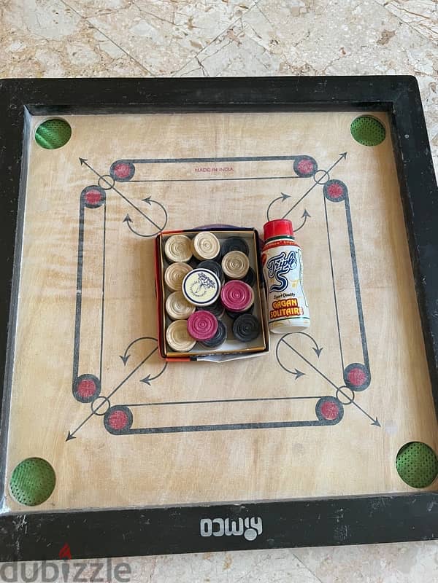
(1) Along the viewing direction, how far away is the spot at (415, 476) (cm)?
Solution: It's 87.6 cm away.
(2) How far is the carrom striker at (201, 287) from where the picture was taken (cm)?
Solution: Approximately 89.8 cm.
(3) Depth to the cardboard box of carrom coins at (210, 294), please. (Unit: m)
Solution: Maybe 0.898 m.
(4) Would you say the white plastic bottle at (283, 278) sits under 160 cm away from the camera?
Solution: Yes.
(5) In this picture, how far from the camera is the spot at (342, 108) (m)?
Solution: Around 1.009 m.
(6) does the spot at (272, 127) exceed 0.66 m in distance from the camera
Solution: Yes.
